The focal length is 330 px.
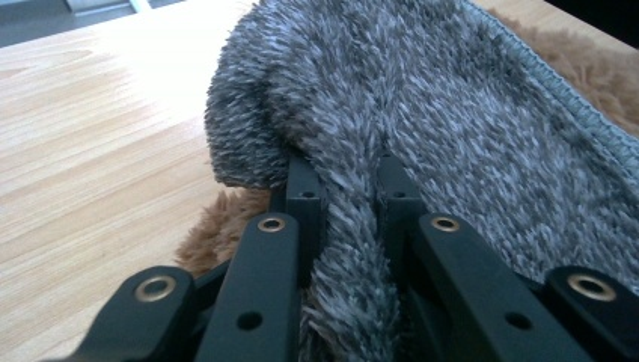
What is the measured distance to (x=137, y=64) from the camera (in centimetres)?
29.0

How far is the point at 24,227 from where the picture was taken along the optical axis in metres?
0.200

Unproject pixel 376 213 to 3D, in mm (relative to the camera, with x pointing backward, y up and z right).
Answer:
(-89, -9, 16)

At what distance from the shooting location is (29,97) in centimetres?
25.8

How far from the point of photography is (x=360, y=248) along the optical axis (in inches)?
3.30

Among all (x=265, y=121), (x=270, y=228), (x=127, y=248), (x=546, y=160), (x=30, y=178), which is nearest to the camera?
(x=270, y=228)

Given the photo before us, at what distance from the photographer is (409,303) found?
78mm

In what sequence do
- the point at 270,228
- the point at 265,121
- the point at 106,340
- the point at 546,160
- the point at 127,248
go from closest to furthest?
1. the point at 106,340
2. the point at 270,228
3. the point at 265,121
4. the point at 546,160
5. the point at 127,248

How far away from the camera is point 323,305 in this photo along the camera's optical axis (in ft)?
0.260

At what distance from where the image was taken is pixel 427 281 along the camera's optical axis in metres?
0.073

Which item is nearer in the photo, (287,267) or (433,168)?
(287,267)

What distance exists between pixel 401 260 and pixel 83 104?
0.284 metres

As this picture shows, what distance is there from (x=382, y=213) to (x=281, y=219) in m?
0.027

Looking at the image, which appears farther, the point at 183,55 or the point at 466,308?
the point at 183,55

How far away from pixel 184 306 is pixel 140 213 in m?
0.179

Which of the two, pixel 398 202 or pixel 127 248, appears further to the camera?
pixel 127 248

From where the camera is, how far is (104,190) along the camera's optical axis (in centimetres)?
21.8

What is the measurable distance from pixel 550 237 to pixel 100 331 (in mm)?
134

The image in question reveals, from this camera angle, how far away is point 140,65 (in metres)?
0.290

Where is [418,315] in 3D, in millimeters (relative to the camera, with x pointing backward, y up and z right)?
(-71, -30, 22)

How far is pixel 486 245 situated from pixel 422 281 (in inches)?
0.63

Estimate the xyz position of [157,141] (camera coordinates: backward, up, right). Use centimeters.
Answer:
(-24.5, 3.0, -12.1)

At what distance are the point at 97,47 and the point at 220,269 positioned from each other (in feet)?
1.049
